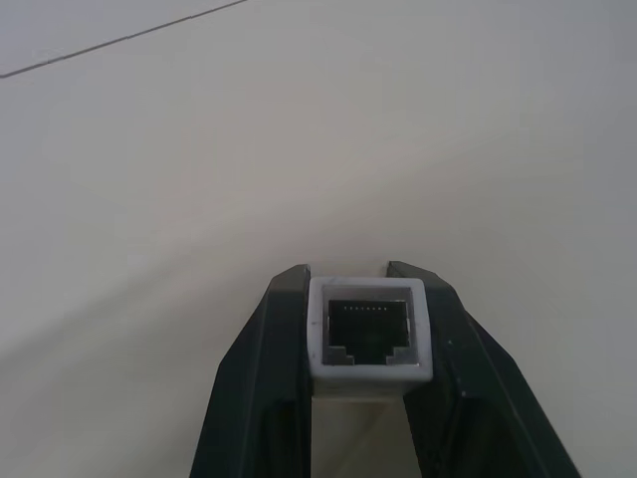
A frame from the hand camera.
Camera distance of the white coupler at 368,334? Answer in a sentence.
Answer: It's 6.8 cm away.
From where this photo was taken, how far away is pixel 557,447? Answer in a sentence.
Answer: The depth is 5.4 cm.
The white coupler at 368,334 is how far from pixel 301,315? Tell me briefly.
Answer: ~1.2 cm
